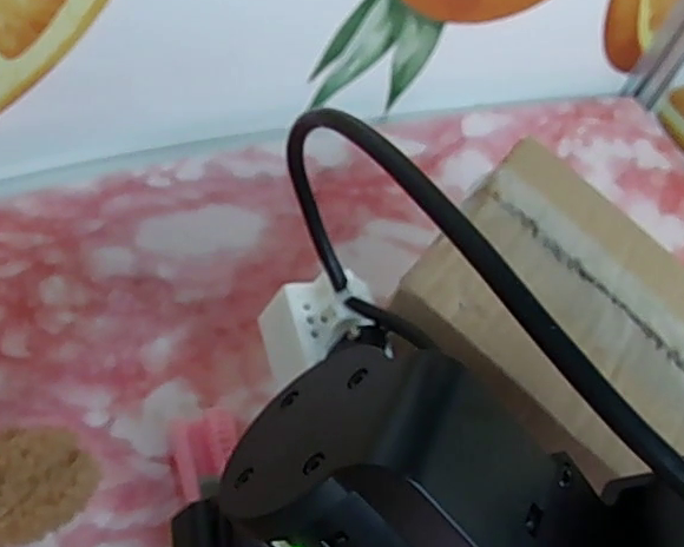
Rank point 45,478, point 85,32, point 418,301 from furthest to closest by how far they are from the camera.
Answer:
1. point 85,32
2. point 418,301
3. point 45,478

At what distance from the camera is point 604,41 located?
2.378 ft

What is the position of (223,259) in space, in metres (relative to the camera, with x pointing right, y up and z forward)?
(-0.072, 0.008, 0.487)

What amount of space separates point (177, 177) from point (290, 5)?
5.43 inches

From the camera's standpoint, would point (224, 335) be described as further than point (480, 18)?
No

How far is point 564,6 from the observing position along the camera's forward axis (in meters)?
0.64

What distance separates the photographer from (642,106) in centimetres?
79.3

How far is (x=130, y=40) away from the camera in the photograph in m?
0.46

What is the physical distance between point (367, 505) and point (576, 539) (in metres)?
0.06

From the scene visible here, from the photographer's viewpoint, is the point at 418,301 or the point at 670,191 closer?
the point at 418,301

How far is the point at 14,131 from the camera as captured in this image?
463 mm

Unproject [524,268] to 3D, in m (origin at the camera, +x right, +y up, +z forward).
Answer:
(0.075, 0.003, 0.318)

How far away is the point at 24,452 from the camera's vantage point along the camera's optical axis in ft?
0.86

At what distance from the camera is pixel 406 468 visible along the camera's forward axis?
0.16 metres

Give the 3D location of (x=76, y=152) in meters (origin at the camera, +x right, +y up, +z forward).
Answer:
(-0.174, 0.083, 0.508)

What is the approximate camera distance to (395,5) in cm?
54.9

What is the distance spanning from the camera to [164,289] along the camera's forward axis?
46.1 centimetres

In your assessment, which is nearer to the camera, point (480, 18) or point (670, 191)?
point (480, 18)

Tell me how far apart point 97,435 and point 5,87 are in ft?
0.70

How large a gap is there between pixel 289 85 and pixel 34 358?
0.27 metres

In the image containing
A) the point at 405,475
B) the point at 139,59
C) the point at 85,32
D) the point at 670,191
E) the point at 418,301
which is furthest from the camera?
the point at 670,191

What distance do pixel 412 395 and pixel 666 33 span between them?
0.73m
